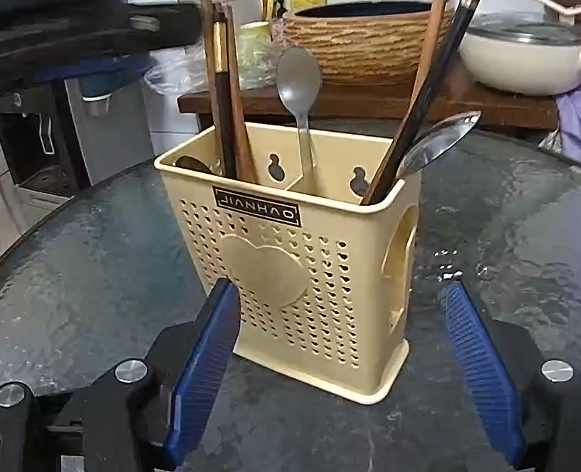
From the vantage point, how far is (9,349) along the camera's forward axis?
13.55 inches

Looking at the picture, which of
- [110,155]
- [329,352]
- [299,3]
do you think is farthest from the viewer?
[299,3]

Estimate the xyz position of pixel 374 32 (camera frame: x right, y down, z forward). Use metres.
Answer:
(0.152, -0.373, 0.735)

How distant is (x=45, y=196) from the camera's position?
0.989 metres

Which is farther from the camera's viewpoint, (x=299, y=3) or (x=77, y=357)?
(x=299, y=3)

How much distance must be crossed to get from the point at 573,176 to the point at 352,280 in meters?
0.423

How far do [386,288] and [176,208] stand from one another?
130 millimetres

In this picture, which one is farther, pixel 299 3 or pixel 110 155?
pixel 299 3

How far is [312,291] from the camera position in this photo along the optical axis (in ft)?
0.762

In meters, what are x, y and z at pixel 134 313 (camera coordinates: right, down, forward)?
(-0.141, 0.073, 0.376)

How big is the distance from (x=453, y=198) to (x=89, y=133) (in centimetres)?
81.1

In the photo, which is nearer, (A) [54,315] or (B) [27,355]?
(B) [27,355]

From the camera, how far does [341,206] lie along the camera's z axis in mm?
184

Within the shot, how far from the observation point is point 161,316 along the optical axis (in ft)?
1.215

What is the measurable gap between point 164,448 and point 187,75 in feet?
3.169

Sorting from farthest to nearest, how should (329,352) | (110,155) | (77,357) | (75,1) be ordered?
(110,155) > (77,357) > (329,352) > (75,1)

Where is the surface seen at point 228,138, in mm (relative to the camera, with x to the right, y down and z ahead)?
(-42, -63, 282)

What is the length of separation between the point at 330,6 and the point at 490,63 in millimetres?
493

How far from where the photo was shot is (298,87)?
251mm

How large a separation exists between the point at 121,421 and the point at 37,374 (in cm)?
32.3

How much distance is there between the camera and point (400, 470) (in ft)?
0.755

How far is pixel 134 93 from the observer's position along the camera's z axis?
40.68 inches

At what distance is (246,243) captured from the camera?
0.236 meters
